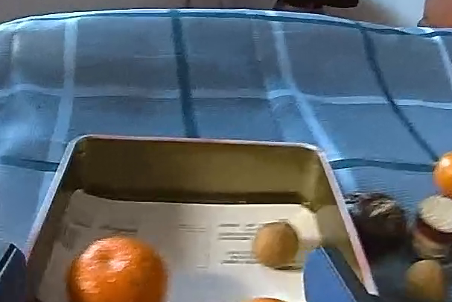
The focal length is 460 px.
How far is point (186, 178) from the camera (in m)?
0.284
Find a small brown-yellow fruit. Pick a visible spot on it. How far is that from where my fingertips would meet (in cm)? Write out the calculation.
Where the fingertips would meet: at (161, 248), depth ≈ 13.1 cm
Small brown-yellow fruit: at (275, 245), depth ≈ 22.9 cm
Forward = object depth - fingertip depth = 22.9 - 13.1 = 9.8 cm
Right of the fingertips ≈ 6.0 cm
Down from the fingertips ≈ 2.6 cm
Straight-line distance = sqrt(forward^2 + right^2 + down^2) = sqrt(9.8^2 + 6.0^2 + 2.6^2) = 11.8 cm
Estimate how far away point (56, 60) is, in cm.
41.7
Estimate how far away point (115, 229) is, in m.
0.263
